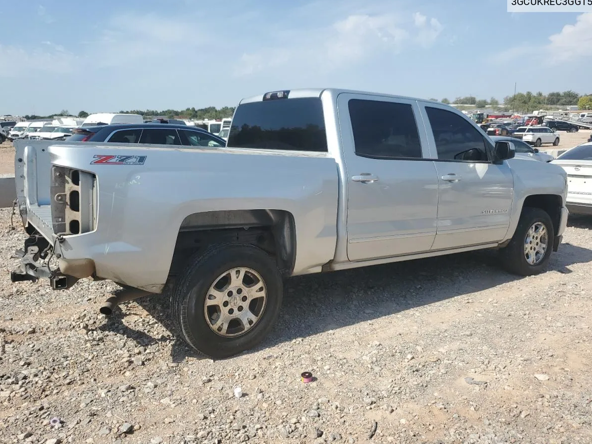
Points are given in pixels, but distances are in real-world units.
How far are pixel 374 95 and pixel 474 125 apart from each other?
1.42 meters

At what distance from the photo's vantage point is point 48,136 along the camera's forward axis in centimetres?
2931

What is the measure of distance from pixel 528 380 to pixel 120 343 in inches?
122

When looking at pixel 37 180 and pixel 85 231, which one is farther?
pixel 37 180

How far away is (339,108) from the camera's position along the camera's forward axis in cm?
432

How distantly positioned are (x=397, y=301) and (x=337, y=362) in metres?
1.52

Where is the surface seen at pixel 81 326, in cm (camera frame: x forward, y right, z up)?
(423, -181, -88)

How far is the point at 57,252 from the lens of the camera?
3343 millimetres

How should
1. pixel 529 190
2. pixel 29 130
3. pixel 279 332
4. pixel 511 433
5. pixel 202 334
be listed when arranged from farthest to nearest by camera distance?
pixel 29 130
pixel 529 190
pixel 279 332
pixel 202 334
pixel 511 433

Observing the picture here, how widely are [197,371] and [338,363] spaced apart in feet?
3.42

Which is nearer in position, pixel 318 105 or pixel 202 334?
pixel 202 334

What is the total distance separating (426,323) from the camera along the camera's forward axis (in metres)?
4.52

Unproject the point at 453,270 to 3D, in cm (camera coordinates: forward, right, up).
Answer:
(619, 197, -60)

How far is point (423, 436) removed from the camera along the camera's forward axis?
2.88 metres

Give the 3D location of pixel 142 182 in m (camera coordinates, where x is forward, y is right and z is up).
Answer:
(3.25, -1.00, 0.26)

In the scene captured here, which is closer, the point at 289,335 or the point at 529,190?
the point at 289,335

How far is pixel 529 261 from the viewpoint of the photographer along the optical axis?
599cm

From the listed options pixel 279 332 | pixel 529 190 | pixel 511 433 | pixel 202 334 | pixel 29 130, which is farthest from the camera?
pixel 29 130

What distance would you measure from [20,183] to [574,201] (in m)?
8.56

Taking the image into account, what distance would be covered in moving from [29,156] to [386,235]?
10.5 ft

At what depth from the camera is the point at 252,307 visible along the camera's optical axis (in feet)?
12.8

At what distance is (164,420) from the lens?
3.00 meters

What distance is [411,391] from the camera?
336 cm
